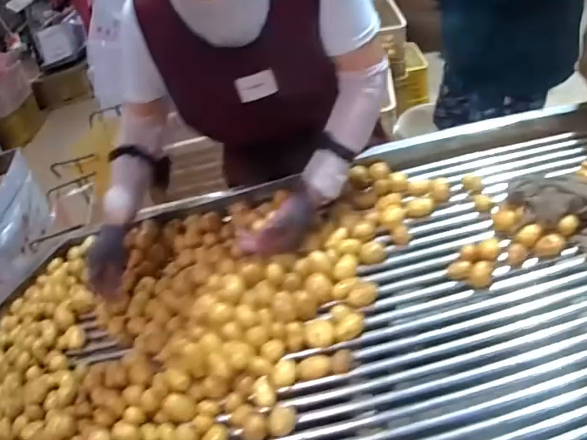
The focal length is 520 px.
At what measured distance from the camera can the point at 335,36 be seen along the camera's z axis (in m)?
0.794

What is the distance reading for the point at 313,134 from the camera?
0.938 meters

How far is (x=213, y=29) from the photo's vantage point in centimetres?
78.9

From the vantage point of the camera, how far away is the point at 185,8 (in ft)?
2.547

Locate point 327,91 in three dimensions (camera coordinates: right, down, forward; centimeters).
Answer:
(5.3, -22.1, 87.3)

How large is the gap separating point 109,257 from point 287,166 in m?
0.396

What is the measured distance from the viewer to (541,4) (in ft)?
3.625

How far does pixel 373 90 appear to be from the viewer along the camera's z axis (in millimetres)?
857

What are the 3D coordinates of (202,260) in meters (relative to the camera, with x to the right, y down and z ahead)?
(-0.180, 0.076, 0.989)

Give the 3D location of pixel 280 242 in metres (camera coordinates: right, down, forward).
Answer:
(-0.024, 0.040, 0.908)

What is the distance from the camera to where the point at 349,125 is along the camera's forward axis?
86.7cm

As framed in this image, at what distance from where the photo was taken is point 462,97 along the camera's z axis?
4.884ft

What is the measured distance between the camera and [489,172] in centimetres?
97.7
